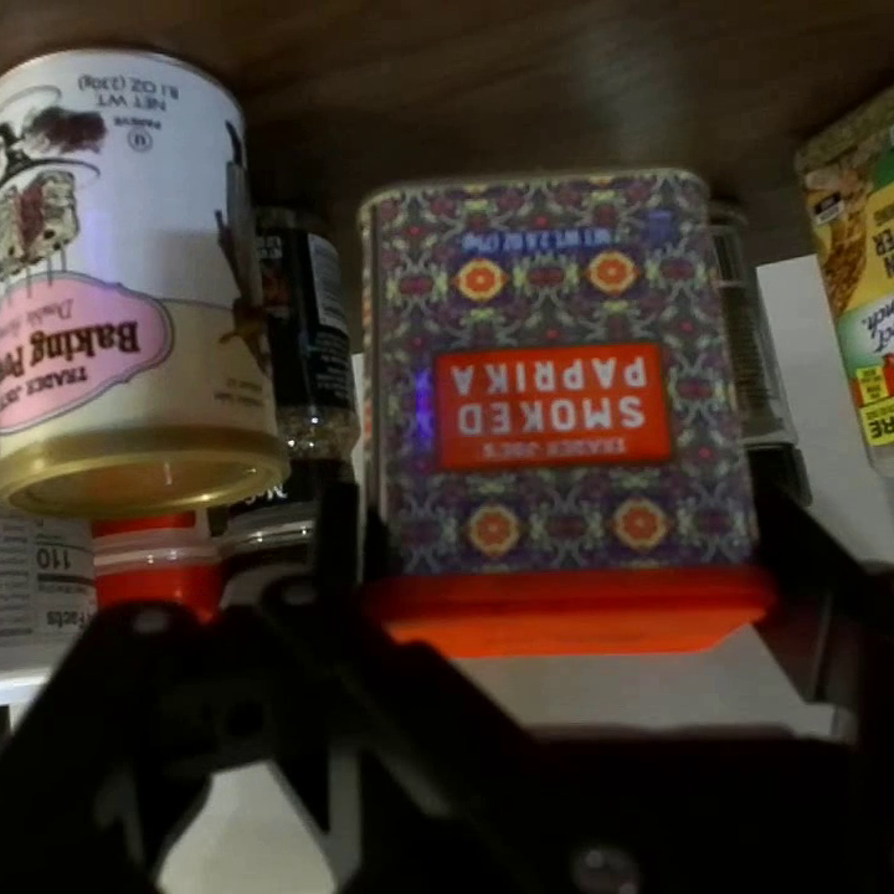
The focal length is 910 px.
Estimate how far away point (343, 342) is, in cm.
30.5
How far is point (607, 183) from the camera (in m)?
0.160
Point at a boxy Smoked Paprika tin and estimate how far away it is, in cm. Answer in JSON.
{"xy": [560, 479], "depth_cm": 14.1}
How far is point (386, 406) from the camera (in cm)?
14.9
